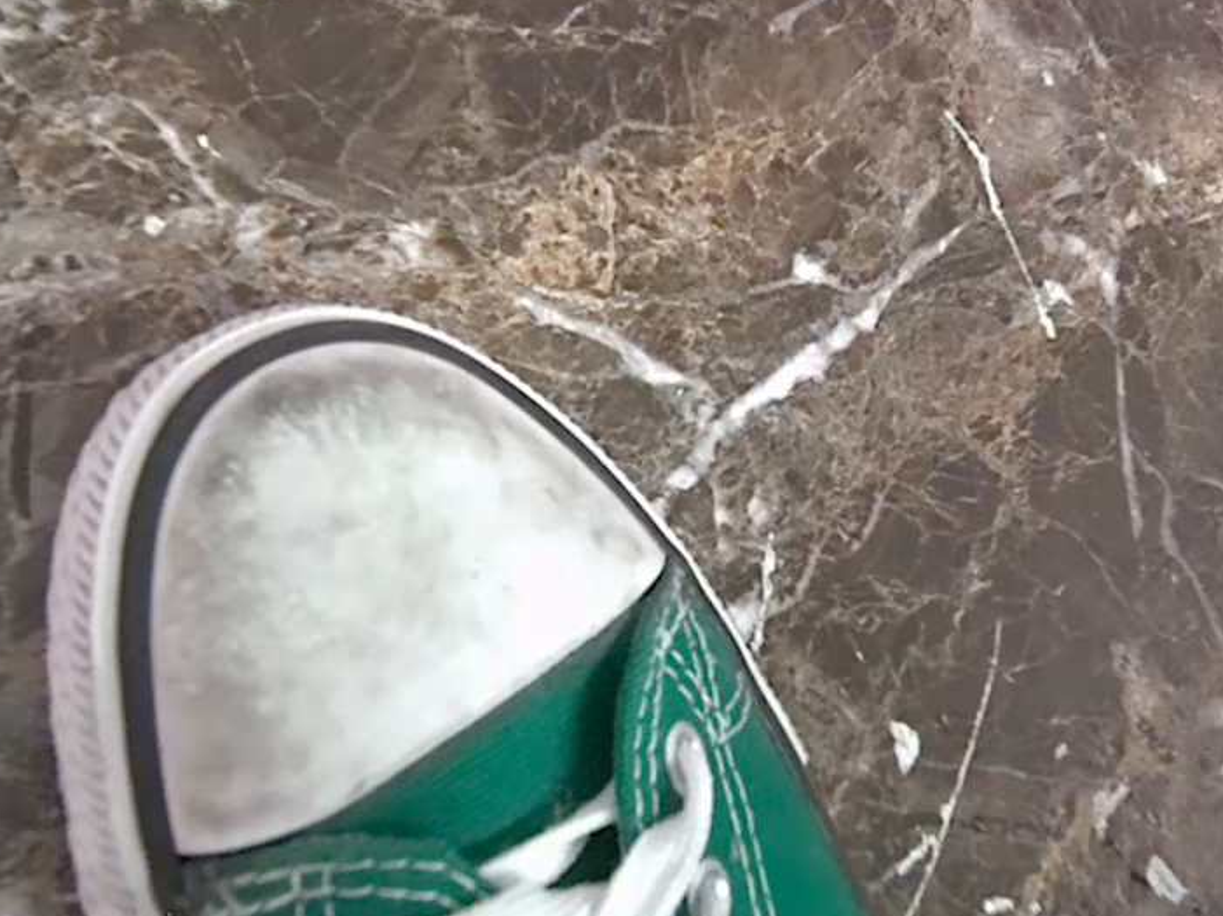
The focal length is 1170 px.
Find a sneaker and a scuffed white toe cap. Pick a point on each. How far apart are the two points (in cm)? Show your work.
Sneaker: pixel (468, 892), depth ~ 13.3 cm
Scuffed white toe cap: pixel (398, 543), depth ~ 13.9 cm
Gap in the image plane ~ 3.8 cm
Depth gap = 13.9 - 13.3 = 0.6 cm
Distance = sqrt(gap in the image plane**2 + depth gap**2) = sqrt(3.8**2 + 0.6**2) = 3.8 cm
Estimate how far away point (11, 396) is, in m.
0.162
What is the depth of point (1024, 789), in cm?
22.9
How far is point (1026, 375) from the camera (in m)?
0.264
